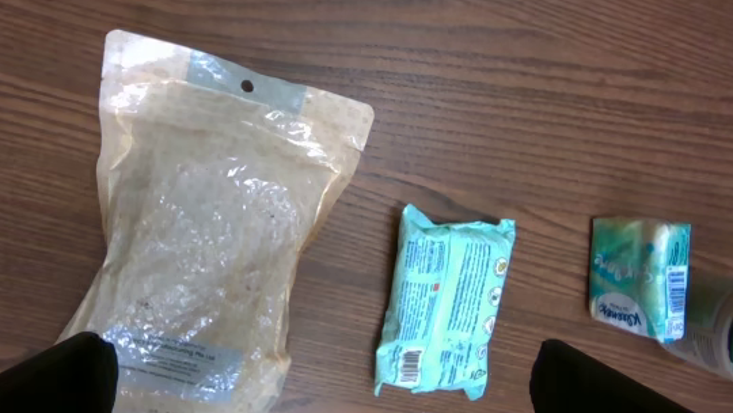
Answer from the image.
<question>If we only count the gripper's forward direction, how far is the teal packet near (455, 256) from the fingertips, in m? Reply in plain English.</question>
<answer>The along-axis distance from the fingertips to the teal packet near (455, 256) works out to 0.166 m.</answer>
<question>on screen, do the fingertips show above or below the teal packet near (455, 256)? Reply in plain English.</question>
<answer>The fingertips appear below the teal packet near (455, 256) in the picture.</answer>
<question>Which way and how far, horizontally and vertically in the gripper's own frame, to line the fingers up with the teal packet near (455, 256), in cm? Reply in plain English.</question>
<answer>In the tool frame, pointing the fingers straight at the teal packet near (455, 256) calls for a shift of 8.7 cm right and 8.1 cm down.</answer>
